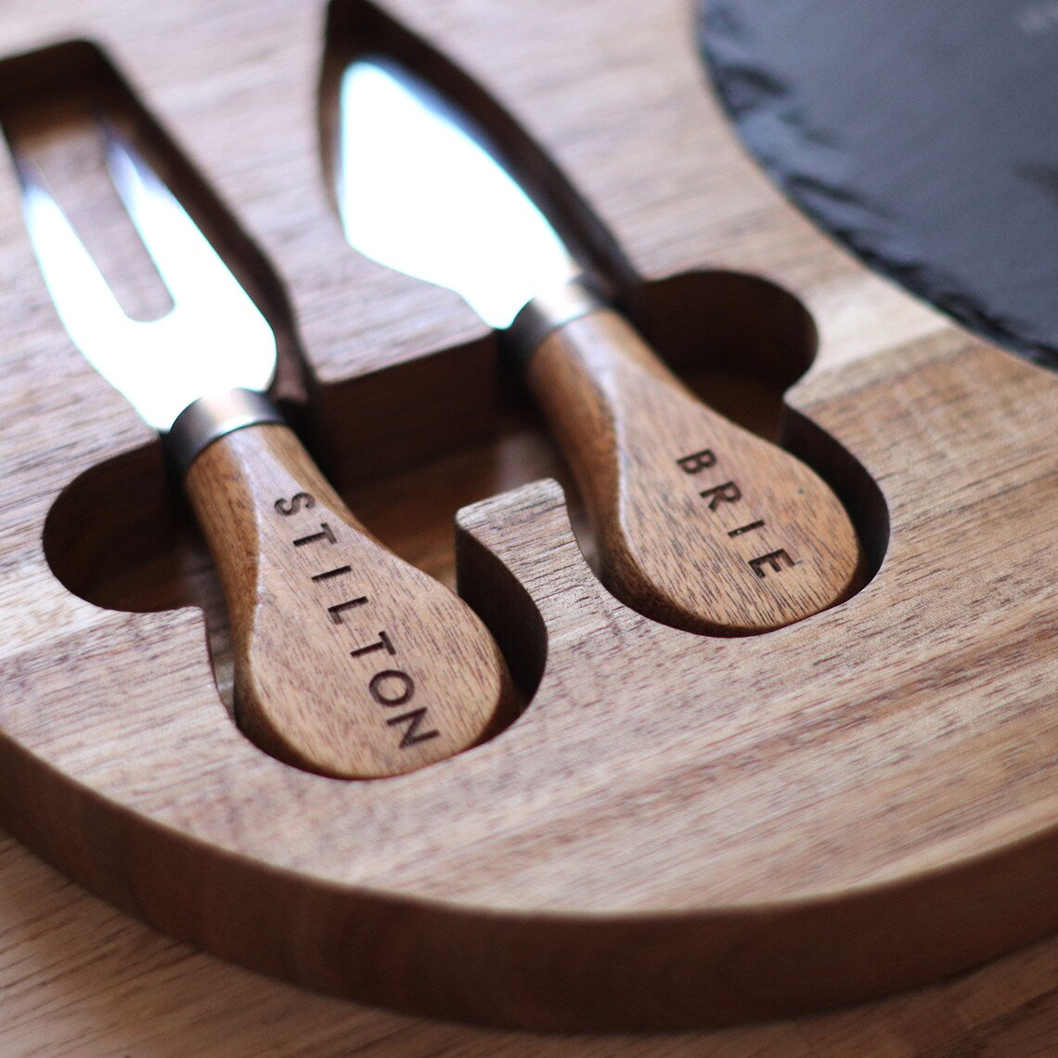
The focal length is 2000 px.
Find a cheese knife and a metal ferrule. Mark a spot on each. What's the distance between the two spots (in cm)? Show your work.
Cheese knife: pixel (273, 509), depth ≈ 23.5 cm
Metal ferrule: pixel (214, 422), depth ≈ 24.4 cm
Gap across the image ≈ 1.4 cm
Depth gap = 24.4 - 23.5 = 0.9 cm
Total distance = √(gap across the image² + depth gap²) = √(1.4² + 0.9²) = 1.7 cm
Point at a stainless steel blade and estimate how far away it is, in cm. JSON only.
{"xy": [193, 281], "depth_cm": 26.7}
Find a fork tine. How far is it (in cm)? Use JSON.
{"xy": [67, 263], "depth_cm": 27.2}
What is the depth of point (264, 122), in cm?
28.4
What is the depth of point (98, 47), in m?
0.294
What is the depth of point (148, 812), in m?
0.214
